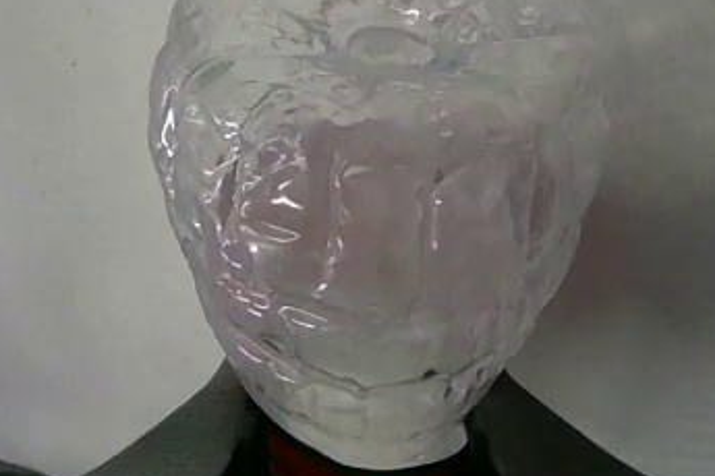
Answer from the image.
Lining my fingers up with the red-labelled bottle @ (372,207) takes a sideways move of 1 millimeter to the right.
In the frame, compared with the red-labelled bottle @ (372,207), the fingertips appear lower.
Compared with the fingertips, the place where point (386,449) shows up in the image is lower.
